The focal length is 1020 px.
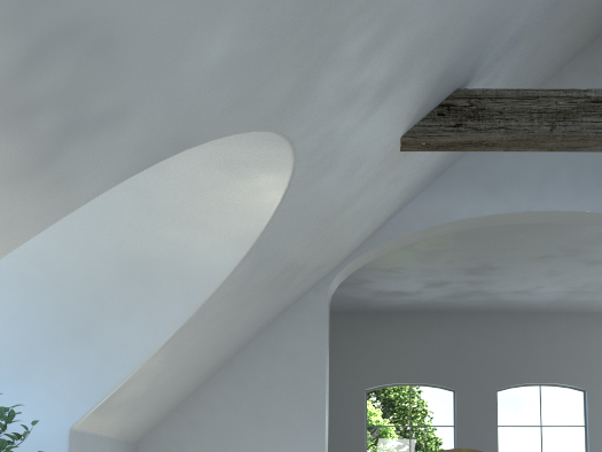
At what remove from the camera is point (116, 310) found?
439 cm

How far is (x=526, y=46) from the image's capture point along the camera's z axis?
4888 millimetres

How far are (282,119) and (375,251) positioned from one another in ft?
8.32

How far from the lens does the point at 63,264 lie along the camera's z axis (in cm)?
433

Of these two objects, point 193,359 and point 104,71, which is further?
point 193,359

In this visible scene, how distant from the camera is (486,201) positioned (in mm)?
5726

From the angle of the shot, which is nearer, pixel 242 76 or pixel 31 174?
pixel 31 174

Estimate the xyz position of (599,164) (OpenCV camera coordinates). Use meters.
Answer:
(1.70, -0.35, 5.73)

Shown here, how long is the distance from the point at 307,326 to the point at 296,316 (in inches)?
3.4

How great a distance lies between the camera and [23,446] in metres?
4.40

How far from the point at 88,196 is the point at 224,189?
1225 mm

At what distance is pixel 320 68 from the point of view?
3.24 meters

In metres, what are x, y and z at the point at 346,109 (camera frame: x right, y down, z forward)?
(0.17, -0.42, 3.73)

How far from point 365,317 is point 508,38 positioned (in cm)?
654

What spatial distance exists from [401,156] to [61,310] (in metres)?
1.69

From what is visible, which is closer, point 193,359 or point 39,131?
point 39,131

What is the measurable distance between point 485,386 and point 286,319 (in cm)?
541

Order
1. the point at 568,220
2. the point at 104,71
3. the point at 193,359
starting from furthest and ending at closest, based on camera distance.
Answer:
the point at 568,220
the point at 193,359
the point at 104,71

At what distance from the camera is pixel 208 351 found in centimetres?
508

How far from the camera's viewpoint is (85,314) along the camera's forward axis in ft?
14.5

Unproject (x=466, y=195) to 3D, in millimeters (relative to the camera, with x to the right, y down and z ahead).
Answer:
(938, -174, 5745)

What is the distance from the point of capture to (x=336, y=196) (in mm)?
4546

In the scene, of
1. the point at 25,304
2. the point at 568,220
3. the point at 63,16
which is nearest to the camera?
the point at 63,16
